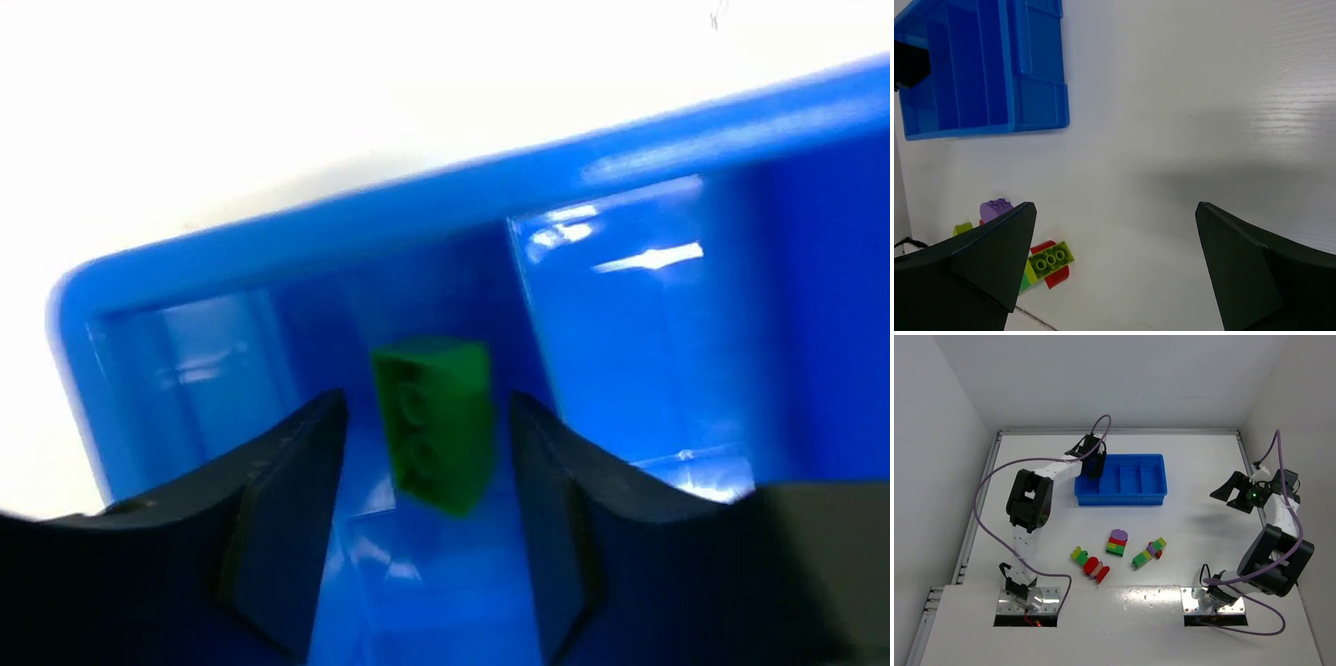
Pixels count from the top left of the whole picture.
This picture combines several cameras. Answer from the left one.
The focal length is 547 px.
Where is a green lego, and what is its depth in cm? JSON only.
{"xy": [434, 423], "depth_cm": 13.7}
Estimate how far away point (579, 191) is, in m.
0.10
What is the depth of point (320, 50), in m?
0.17
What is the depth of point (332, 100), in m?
0.17
